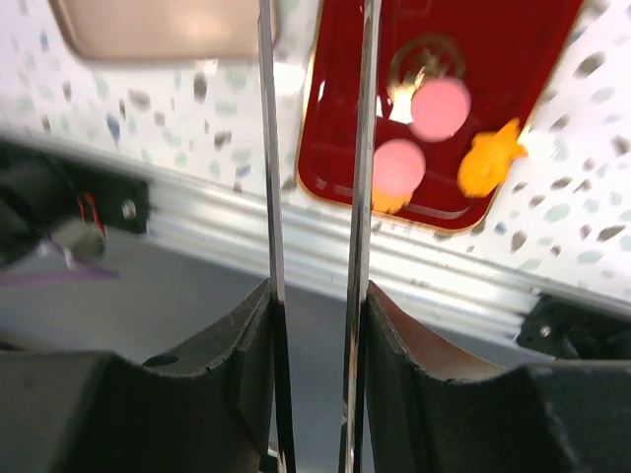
Guess how far the pink disc at (441, 103) is from the lens.
=> 296 millimetres.
Determine whether the pink disc at (441, 103) is wider than 30 millimetres.
=> Yes.
Camera-to-red tray at (511, 41) range?
=> 271 millimetres.
Checking: how far is the pink disc at (441, 103) from the red tray at (511, 41)?
=> 61 millimetres.
